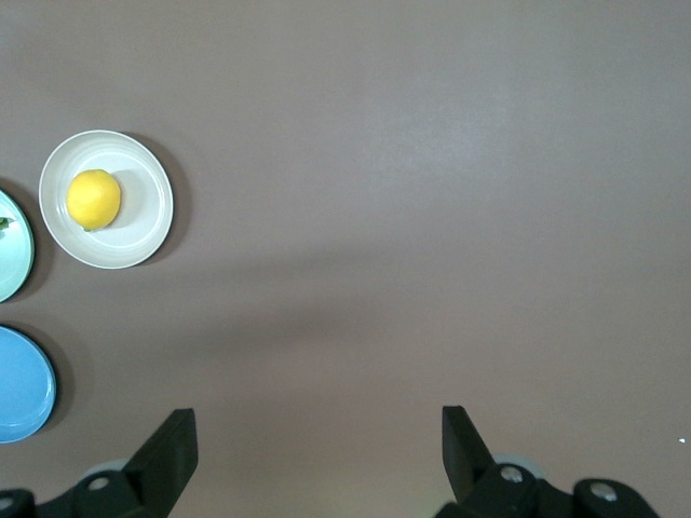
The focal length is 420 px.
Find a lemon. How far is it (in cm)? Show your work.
Pixel: (94, 189)
Endpoints: (93, 169), (93, 229)
Apparent span = 229 - 169 = 60 px
Physical span ≈ 8.1 cm
Depth = focal length · physical span / apparent span = 420 · 8.1 / 60 = 56.7 cm
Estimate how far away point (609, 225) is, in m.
0.585
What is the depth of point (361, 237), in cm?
60.6
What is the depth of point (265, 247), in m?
0.617
